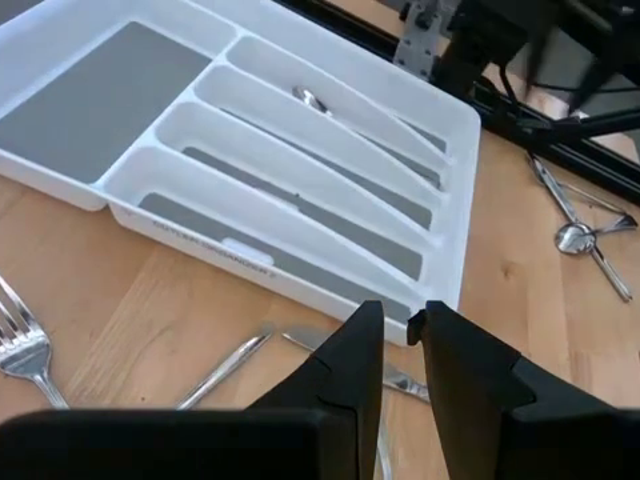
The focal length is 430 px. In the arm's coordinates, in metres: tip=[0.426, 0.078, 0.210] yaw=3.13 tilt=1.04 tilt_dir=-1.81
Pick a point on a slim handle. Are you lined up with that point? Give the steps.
Slim handle: at (42, 379)
Spot straight below the gripper: (264, 469)
Offset right in the image: about -0.133 m
Offset up in the image: about 0.035 m
Image right, in the arm's axes = (cos(yaw), sin(yaw)) = (cos(3.13), sin(3.13)) = (-1.000, 0.012)
Image up, in the arm's axes = (-sin(yaw), cos(yaw)) = (-0.012, -1.000)
Move = offset right * image right + offset up * image up = -0.133 * (-1.000, 0.012) + 0.035 * (-0.012, -1.000) = (0.133, -0.037) m
New position = tip + move = (0.426, 0.078) + (0.133, -0.037) = (0.559, 0.041) m
Length of the move = sqrt(0.133^2 + (-0.037)^2) = 0.138 m
Lined up (within 0.02 m)? 0.138 >= 0.02, so no
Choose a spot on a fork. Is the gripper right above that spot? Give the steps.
Fork: at (18, 352)
Spot straight below the gripper: (264, 469)
Offset right in the image: about -0.152 m
Offset up in the image: about 0.048 m
Image right, in the arm's axes = (cos(yaw), sin(yaw)) = (cos(3.13), sin(3.13)) = (-1.000, 0.012)
Image up, in the arm's axes = (-sin(yaw), cos(yaw)) = (-0.012, -1.000)
Move = offset right * image right + offset up * image up = -0.152 * (-1.000, 0.012) + 0.048 * (-0.012, -1.000) = (0.151, -0.050) m
New position = tip + move = (0.426, 0.078) + (0.151, -0.050) = (0.577, 0.028) m
Length of the move = sqrt(0.151^2 + (-0.050)^2) = 0.159 m
Lined up (within 0.02 m)? 0.159 >= 0.02, so no
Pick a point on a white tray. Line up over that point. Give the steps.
White tray: at (119, 100)
Spot straight below the gripper: (264, 469)
Offset right in the image: about -0.167 m
Offset up in the image: about 0.268 m
Image right, in the arm's axes = (cos(yaw), sin(yaw)) = (cos(3.13), sin(3.13)) = (-1.000, 0.012)
Image up, in the arm's axes = (-sin(yaw), cos(yaw)) = (-0.012, -1.000)
Move = offset right * image right + offset up * image up = -0.167 * (-1.000, 0.012) + 0.268 * (-0.012, -1.000) = (0.164, -0.270) m
New position = tip + move = (0.426, 0.078) + (0.164, -0.270) = (0.590, -0.192) m
Length of the move = sqrt(0.164^2 + (-0.270)^2) = 0.316 m
Already lined up (within 0.02 m)? 0.316 >= 0.02, so no
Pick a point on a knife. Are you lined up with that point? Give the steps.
Knife: at (308, 338)
Spot straight below the gripper: (264, 469)
Offset right in the image: about 0.019 m
Offset up in the image: about 0.088 m
Image right, in the arm's axes = (cos(yaw), sin(yaw)) = (cos(3.13), sin(3.13)) = (-1.000, 0.012)
Image up, in the arm's axes = (-sin(yaw), cos(yaw)) = (-0.012, -1.000)
Move = offset right * image right + offset up * image up = 0.019 * (-1.000, 0.012) + 0.088 * (-0.012, -1.000) = (-0.020, -0.088) m
New position = tip + move = (0.426, 0.078) + (-0.020, -0.088) = (0.406, -0.010) m
Length of the move = sqrt((-0.020)^2 + (-0.088)^2) = 0.090 m
Lined up (within 0.02 m)? 0.090 >= 0.02, so no
